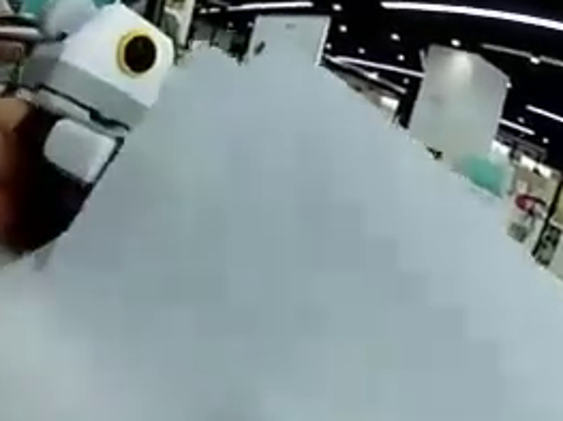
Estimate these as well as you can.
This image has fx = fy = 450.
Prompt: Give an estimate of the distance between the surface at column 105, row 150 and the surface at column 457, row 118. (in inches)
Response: 233.2in

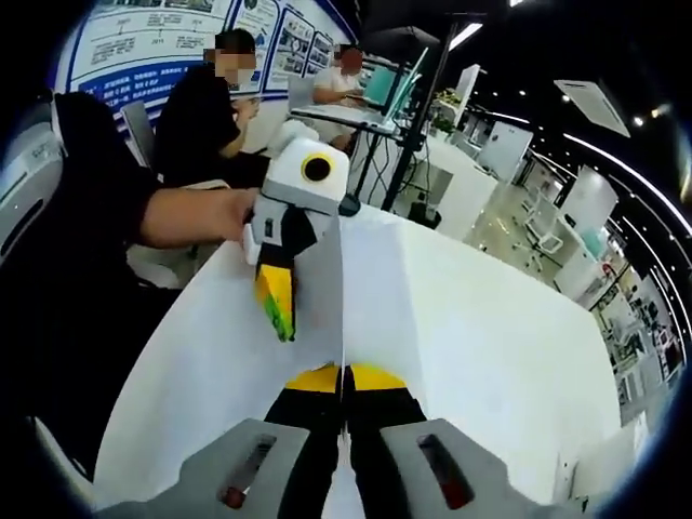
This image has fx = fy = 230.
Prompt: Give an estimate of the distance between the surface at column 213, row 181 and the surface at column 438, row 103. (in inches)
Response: 119.2in

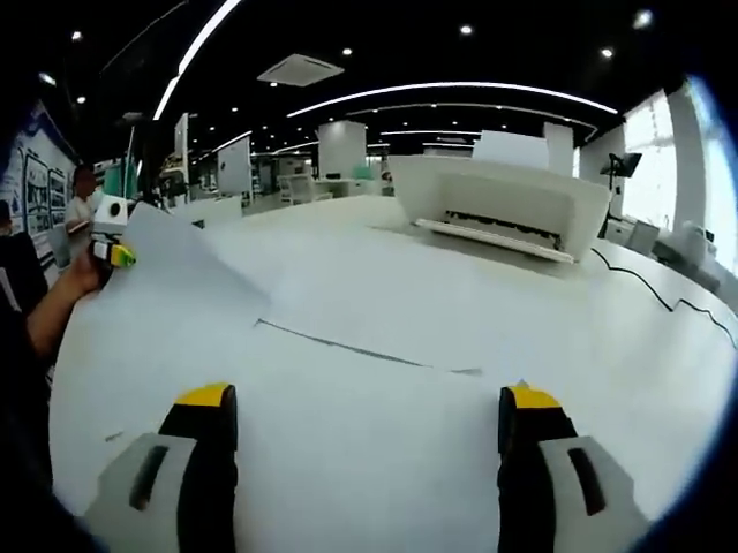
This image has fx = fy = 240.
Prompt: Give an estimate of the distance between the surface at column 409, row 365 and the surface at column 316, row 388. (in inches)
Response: 2.3in

